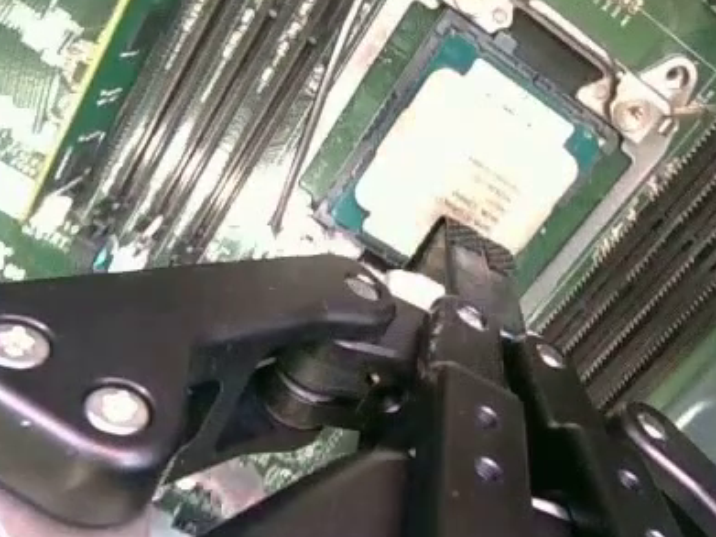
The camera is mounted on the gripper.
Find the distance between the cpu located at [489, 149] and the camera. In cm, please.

It's roughly 17.1 cm from the lens.

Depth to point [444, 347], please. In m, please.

That's 0.113 m.

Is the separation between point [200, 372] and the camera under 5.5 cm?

Nope

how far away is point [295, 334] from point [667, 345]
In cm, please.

13.4 cm

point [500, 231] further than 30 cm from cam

Nope

